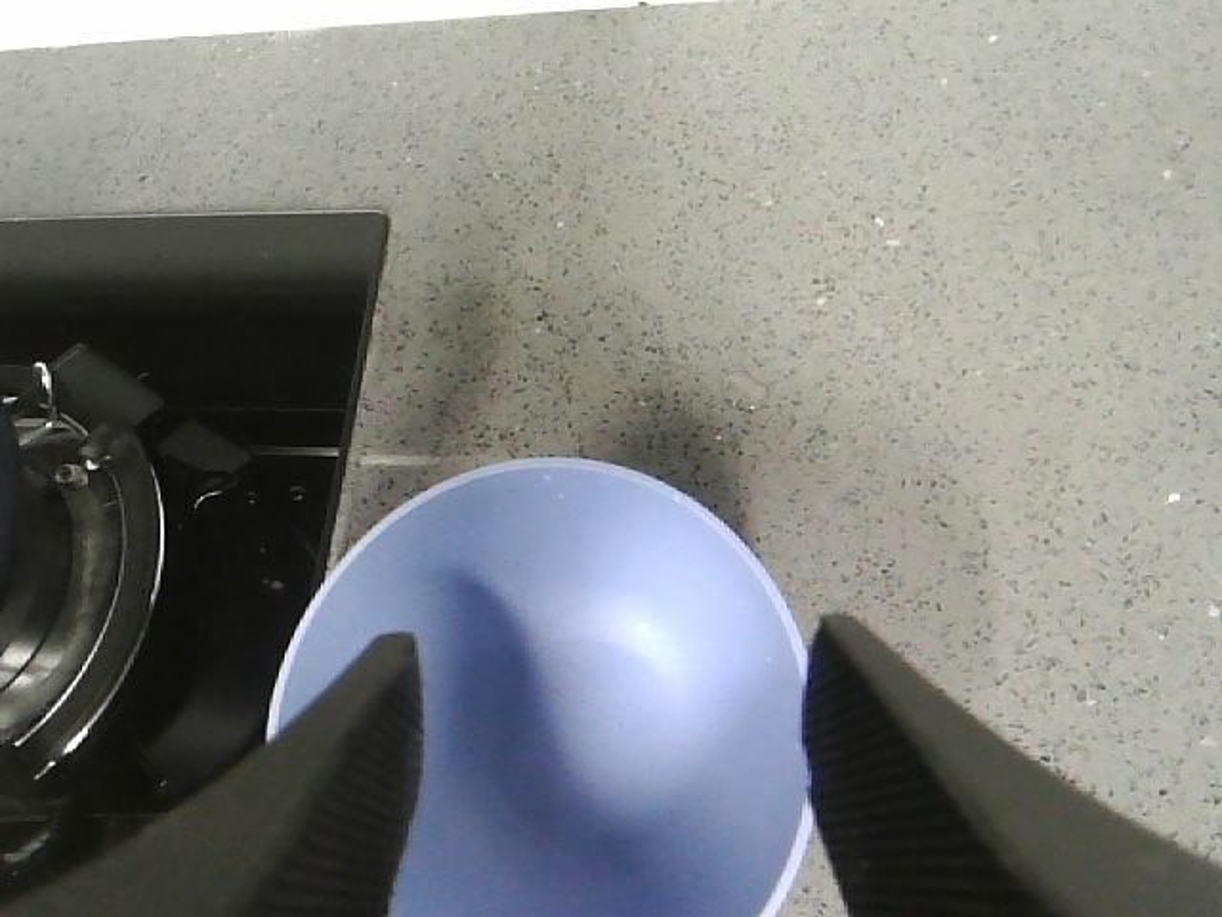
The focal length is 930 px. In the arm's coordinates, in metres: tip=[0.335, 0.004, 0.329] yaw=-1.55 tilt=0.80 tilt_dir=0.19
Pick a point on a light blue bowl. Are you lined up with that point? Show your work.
Light blue bowl: at (613, 660)
Spot straight below the gripper: (731, 784)
Offset right in the picture ≈ -0.037 m
Offset up in the picture ≈ 0.042 m
Picture right, in the arm's axes = (cos(yaw), sin(yaw)) = (cos(-1.55), sin(-1.55)) = (0.021, -1.000)
Picture up, in the arm's axes = (-sin(yaw), cos(yaw)) = (1.000, 0.021)
Move = offset right * picture right + offset up * picture up = -0.037 * (0.021, -1.000) + 0.042 * (1.000, 0.021) = (0.041, 0.038) m
Goal = tip + move = (0.335, 0.004) + (0.041, 0.038) = (0.376, 0.042) m
Length of the move = sqrt(0.041^2 + 0.038^2) = 0.056 m
Lined up (within 0.02 m)? 0.056 >= 0.02, so no
